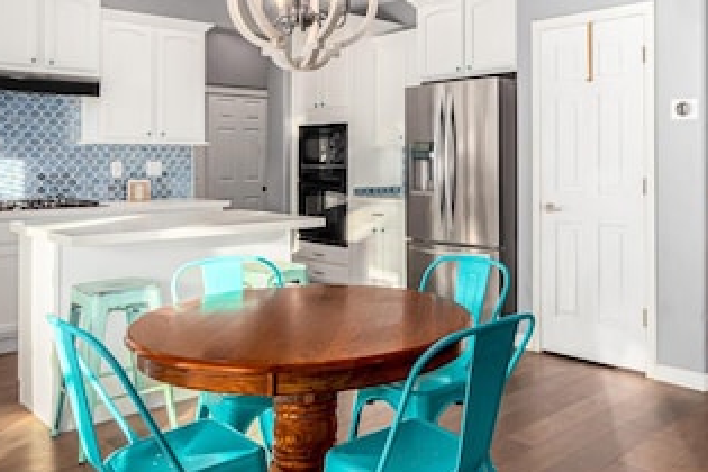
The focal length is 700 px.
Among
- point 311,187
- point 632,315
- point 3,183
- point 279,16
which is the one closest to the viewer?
point 279,16

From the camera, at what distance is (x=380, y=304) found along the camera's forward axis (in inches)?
95.0

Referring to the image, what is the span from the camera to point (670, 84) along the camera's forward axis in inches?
140

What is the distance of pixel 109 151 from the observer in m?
5.65

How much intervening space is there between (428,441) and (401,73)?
4017 mm

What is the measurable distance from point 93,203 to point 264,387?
3894 mm

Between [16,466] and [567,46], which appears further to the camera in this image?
[567,46]

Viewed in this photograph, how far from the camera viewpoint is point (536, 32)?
165 inches

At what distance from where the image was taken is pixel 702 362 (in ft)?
11.7

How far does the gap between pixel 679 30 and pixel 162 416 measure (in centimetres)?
328

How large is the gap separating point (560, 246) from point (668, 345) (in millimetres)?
854

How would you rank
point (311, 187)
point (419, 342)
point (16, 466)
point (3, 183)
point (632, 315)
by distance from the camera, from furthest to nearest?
point (311, 187) → point (3, 183) → point (632, 315) → point (16, 466) → point (419, 342)

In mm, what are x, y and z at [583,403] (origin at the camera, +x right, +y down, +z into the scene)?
(1147, 823, 3477)

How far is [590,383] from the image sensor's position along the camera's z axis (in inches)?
148

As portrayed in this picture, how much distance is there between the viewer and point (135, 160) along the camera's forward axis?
5.80 m

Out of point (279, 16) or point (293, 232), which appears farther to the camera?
point (293, 232)

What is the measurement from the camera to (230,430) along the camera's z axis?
2132 millimetres

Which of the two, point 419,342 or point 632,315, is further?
point 632,315

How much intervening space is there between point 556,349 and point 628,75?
172cm

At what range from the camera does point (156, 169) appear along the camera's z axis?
5.87 m

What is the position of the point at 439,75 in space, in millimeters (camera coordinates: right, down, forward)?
(637, -1194, 5044)

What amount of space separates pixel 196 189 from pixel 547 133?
3413 millimetres

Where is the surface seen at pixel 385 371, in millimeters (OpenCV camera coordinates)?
(88, 340, 1841)
